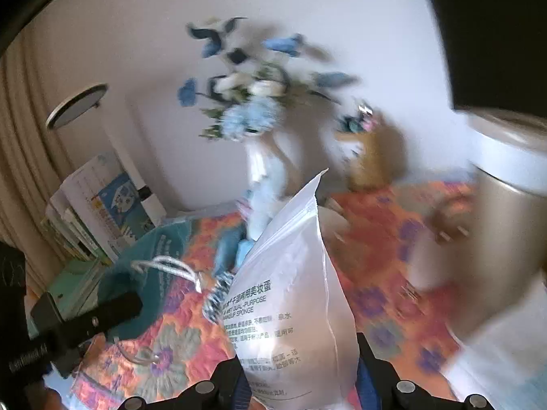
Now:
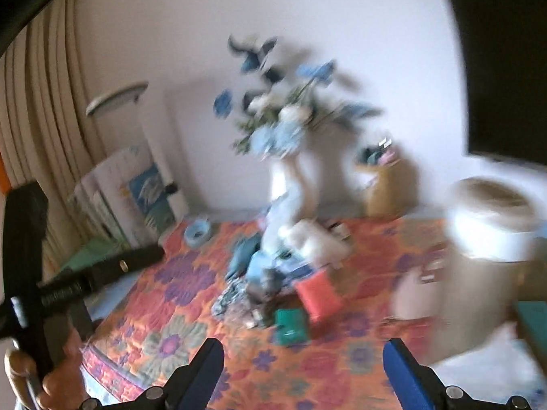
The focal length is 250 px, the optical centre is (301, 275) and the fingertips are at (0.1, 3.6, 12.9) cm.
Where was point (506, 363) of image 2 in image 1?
[545, 318]
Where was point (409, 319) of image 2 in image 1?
[428, 288]
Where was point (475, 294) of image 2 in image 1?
[512, 239]
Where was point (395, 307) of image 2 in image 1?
[410, 277]
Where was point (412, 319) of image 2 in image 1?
[432, 287]
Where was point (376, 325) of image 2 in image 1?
[391, 300]
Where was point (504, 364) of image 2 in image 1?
[543, 319]
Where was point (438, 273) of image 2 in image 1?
[454, 231]
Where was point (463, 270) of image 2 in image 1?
[498, 213]
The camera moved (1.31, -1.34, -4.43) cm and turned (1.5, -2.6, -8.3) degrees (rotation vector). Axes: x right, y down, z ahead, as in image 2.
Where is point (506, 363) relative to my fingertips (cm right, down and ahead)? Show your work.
Match in image 1: (545, 318)
Lens distortion: too large to triangulate
Depth ≈ 16.7 cm
Right of the camera ≈ 19.5 cm
Down from the camera ≈ 8.4 cm
Offset = (right, down, depth) - fingertips = (19.5, 8.4, 16.7) - (0.1, 3.6, 12.9) = (19.4, 4.8, 3.8) cm
Between the fingers? no
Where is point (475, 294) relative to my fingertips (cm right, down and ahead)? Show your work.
Match in image 1: (512, 239)
Lens distortion: too large to triangulate
Depth ≈ 14.8 cm
Right of the camera ≈ 12.5 cm
Down from the camera ≈ 1.4 cm
Offset = (right, down, depth) - fingertips = (12.5, 1.4, 14.8) - (0.1, 3.6, 12.9) = (12.4, -2.2, 1.9) cm
Between the fingers? no
